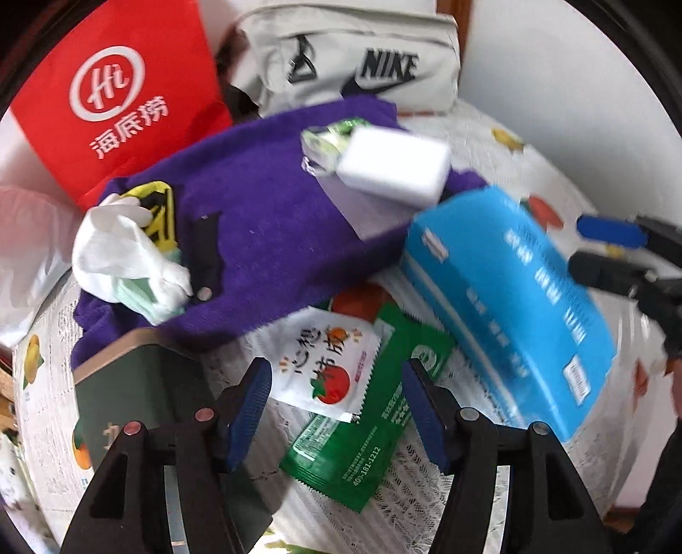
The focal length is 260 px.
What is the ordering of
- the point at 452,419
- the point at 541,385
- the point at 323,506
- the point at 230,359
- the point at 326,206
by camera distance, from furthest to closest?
the point at 326,206, the point at 230,359, the point at 323,506, the point at 541,385, the point at 452,419

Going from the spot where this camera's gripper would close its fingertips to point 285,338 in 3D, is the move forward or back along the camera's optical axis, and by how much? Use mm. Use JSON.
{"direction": "forward", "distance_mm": 34}

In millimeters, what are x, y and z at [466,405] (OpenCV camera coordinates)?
(83, 71, 144)

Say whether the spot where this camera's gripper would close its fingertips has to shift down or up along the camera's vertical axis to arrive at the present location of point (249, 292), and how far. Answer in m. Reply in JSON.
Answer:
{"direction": "up", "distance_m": 0.037}

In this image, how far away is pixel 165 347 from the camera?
0.11 m

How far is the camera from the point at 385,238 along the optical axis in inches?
6.05

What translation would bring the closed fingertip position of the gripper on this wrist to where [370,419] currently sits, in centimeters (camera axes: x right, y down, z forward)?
(2.0, 3.7, 0.9)

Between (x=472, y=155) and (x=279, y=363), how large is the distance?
12.25 inches

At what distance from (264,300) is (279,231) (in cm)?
7.6

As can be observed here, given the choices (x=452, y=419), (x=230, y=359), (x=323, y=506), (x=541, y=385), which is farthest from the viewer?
(x=230, y=359)

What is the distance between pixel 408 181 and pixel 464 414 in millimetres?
152

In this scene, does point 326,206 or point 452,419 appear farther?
point 326,206

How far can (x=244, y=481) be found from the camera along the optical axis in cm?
11.5

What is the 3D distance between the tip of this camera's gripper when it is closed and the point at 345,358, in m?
0.02

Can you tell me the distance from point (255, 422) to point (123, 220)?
0.543ft

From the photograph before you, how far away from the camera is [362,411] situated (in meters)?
0.14

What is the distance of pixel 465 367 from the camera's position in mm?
156

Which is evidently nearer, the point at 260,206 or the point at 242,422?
the point at 242,422

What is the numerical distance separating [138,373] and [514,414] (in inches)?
8.23

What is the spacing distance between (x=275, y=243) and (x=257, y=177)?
88 millimetres

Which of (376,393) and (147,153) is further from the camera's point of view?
(147,153)

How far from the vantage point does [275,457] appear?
13.3 cm

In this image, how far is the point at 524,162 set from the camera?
262 millimetres

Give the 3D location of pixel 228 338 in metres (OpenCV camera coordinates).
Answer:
(-0.070, 0.027, 0.158)

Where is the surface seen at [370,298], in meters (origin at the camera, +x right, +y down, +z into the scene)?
(0.022, 0.001, 0.176)

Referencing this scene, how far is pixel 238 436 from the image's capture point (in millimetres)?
71

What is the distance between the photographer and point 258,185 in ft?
0.73
